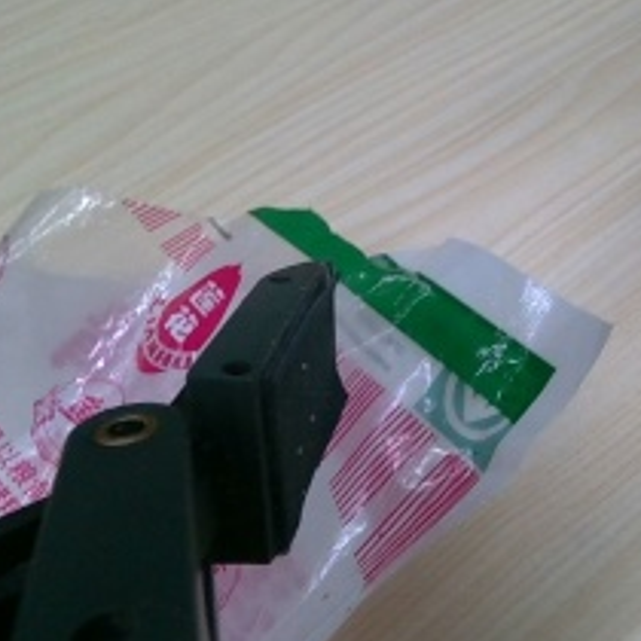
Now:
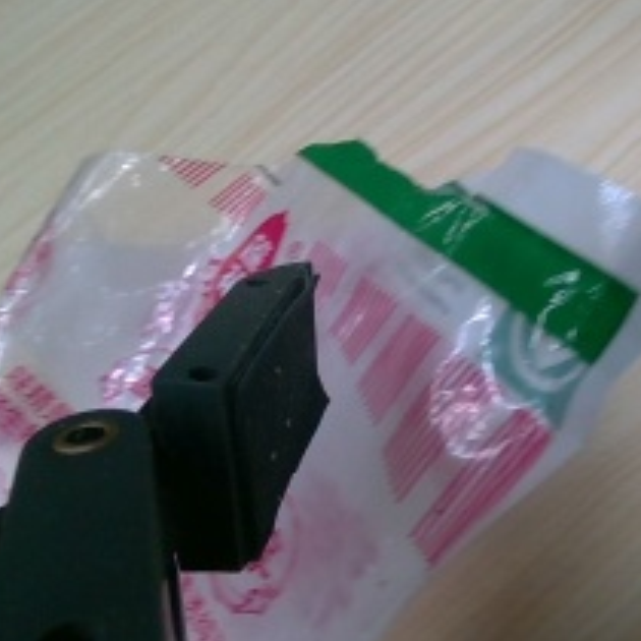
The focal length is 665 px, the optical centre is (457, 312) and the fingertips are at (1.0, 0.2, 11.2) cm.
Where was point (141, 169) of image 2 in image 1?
[102, 208]
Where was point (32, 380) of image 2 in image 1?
out of view
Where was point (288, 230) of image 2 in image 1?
[241, 282]
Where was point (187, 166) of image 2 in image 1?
[147, 211]
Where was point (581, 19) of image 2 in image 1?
[489, 124]
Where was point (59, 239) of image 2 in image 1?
[13, 264]
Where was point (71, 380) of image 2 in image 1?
[6, 401]
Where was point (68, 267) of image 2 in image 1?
[17, 292]
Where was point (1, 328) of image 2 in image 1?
out of view
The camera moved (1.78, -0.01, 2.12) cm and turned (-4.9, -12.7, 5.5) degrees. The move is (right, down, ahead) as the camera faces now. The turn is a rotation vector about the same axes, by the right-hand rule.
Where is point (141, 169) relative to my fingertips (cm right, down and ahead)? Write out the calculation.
In image 1: (102, 208)
Lens distortion: small
Corrected for the turn = (102, 208) rotated by (4.9, 12.7, -5.5) degrees = (260, 186)
Disparity in x = 260 - 141 = 119 px
Pixels from centre = 260 - 457 = -197 px
Depth = (focal length · move right - pixels from centre · move ahead) / disparity = (665 · 1.78 - (-197) · 2.12) / 119 = (1183.7 - (-417.64)) / 119 = 1601.34 / 119 = 13.5 cm
Right of the camera = (x - centre x) · depth / focal length = (141 - 457) · 13.5 / 665 = -6.4 cm
Down from the camera = (y - centre y) · depth / focal length = (169 - 312) · 13.5 / 665 = -2.9 cm
Offset = (right, down, depth) - fingertips = (-6.4, -2.9, 13.5) - (1.0, 0.2, 11.2) = (-7.4, -3.1, 2.3) cm
Is that point where the fingertips would close? no
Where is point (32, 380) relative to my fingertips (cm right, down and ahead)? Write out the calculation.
In image 1: out of view, so can't triangulate
Estimated depth ≈ 12.6 cm
Right of the camera = (x - centre x) · depth / focal length = (32 - 457) · 12.6 / 665 = -8.1 cm
Down from the camera = (y - centre y) · depth / focal length = (380 - 312) · 12.6 / 665 = 1.3 cm
Offset = (right, down, depth) - fingertips = (-8.1, 1.3, 12.6) - (1.0, 0.2, 11.2) = (-9.1, 1.1, 1.4) cm
Is that point where the fingertips would close? no
